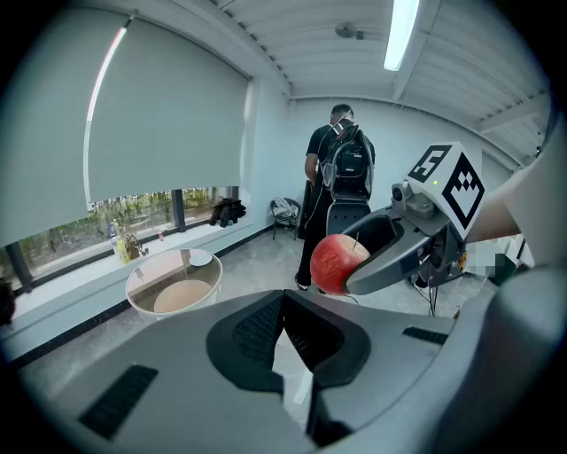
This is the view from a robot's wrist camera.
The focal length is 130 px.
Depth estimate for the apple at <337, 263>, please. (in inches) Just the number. 5.2
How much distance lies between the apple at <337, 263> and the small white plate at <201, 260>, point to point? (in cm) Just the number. 101.6
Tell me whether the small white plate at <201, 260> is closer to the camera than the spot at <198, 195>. Yes.
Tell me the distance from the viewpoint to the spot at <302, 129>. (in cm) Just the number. 250.5
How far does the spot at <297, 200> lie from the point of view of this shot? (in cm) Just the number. 292.8
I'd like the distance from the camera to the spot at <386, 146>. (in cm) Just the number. 202.1
